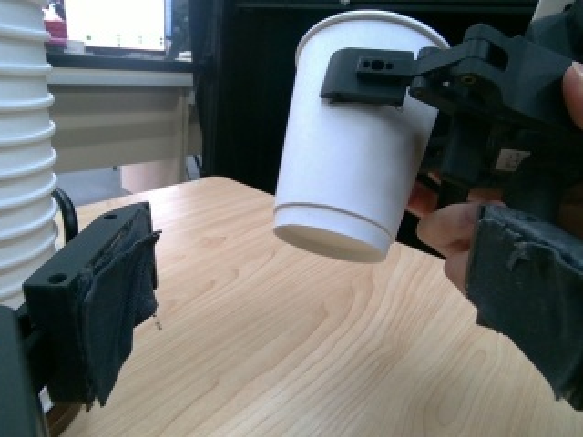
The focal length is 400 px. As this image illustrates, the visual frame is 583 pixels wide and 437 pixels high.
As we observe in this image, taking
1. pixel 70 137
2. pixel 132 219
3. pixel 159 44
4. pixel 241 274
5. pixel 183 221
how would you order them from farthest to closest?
pixel 159 44 > pixel 70 137 > pixel 183 221 > pixel 241 274 > pixel 132 219

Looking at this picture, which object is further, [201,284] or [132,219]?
[201,284]

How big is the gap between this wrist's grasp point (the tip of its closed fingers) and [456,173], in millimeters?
89

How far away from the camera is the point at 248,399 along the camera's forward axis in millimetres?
259

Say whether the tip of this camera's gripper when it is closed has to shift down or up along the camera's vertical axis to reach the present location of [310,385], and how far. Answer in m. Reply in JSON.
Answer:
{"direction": "down", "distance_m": 0.110}

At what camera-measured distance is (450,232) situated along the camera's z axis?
0.642 feet

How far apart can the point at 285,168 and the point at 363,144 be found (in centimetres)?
4.0

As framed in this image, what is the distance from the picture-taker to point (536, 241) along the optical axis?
8.1 cm

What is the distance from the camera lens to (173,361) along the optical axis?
0.281 m

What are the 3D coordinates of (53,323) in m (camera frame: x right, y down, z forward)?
(-0.039, 0.017, 0.063)

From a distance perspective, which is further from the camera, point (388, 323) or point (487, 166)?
point (388, 323)

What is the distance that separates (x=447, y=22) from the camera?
1055 mm

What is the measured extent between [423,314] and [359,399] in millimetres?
137

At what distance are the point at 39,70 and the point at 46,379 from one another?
5.95 inches

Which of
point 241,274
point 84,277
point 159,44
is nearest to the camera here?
point 84,277

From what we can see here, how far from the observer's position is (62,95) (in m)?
1.459

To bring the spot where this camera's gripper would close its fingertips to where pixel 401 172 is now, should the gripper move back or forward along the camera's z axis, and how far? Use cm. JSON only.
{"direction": "forward", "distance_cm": 7.0}

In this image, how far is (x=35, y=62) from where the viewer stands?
0.164 meters

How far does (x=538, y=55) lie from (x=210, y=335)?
0.273 metres

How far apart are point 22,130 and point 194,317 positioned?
0.688 ft

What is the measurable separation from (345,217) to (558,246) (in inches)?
4.09

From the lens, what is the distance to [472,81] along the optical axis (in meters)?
0.148

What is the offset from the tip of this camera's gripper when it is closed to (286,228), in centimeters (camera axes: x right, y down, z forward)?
(-0.6, -0.3, 7.5)

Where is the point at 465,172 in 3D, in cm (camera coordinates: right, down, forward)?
(7.2, -1.9, 16.8)

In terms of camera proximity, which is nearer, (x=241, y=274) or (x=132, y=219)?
(x=132, y=219)

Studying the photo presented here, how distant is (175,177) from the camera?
2.036 metres

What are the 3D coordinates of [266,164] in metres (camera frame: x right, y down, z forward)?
(-0.101, -0.217, 1.599)
